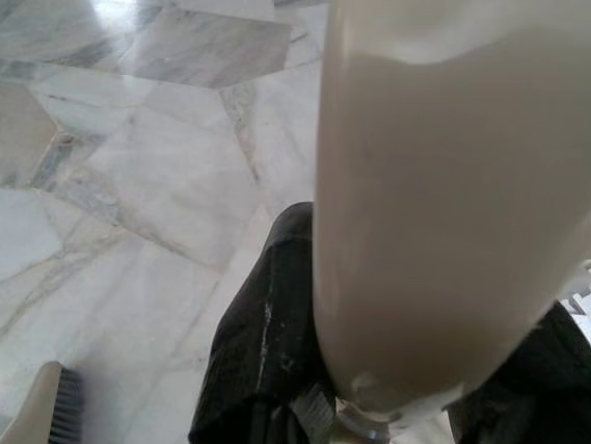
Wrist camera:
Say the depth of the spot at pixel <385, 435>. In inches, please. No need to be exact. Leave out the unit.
4
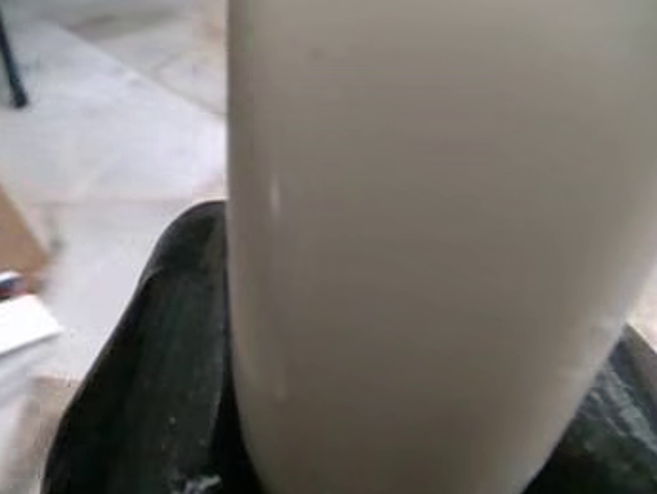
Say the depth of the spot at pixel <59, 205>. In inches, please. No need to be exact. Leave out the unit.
42
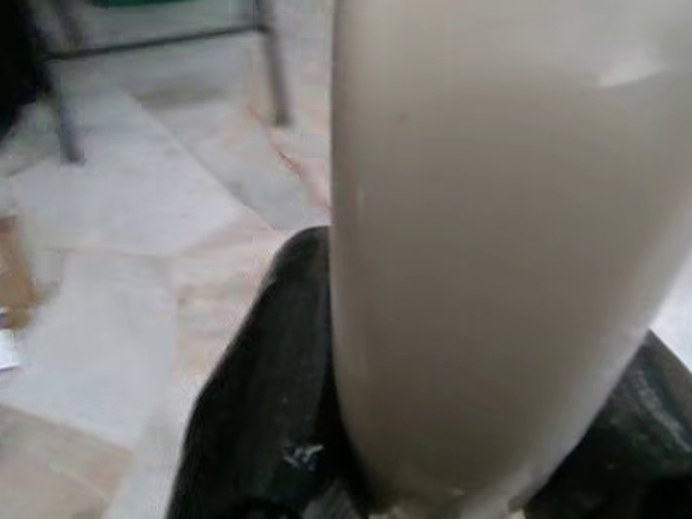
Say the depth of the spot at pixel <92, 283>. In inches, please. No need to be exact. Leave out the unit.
39
